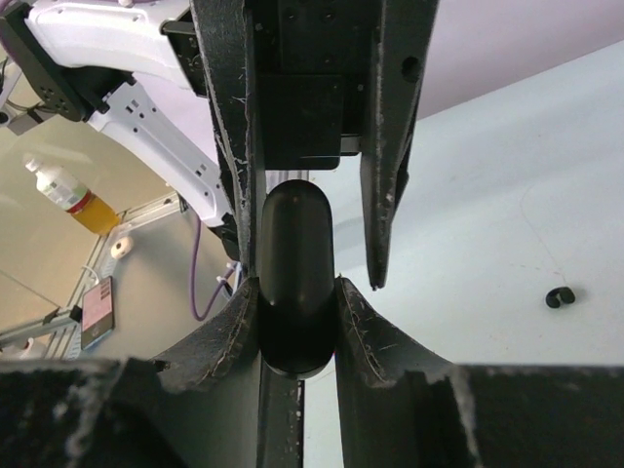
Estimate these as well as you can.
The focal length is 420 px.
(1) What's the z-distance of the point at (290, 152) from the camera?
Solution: 20.8cm
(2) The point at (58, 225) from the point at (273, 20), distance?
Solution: 138.2cm
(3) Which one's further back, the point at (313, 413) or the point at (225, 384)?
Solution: the point at (313, 413)
